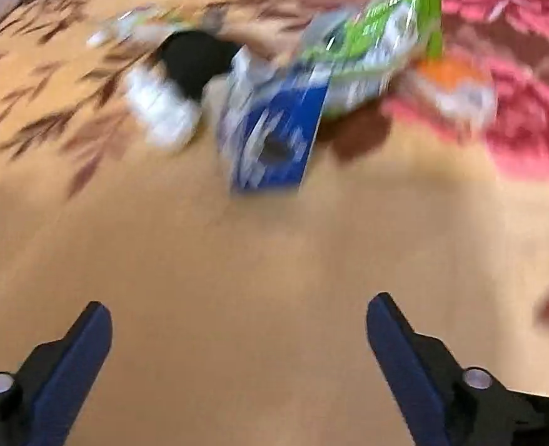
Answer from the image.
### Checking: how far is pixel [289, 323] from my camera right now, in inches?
Roughly 7.0 in

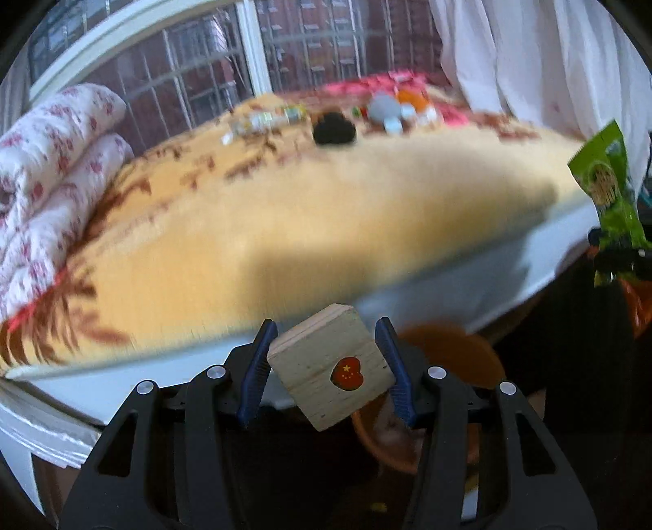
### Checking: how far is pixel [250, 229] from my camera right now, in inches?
Roughly 7.9 in

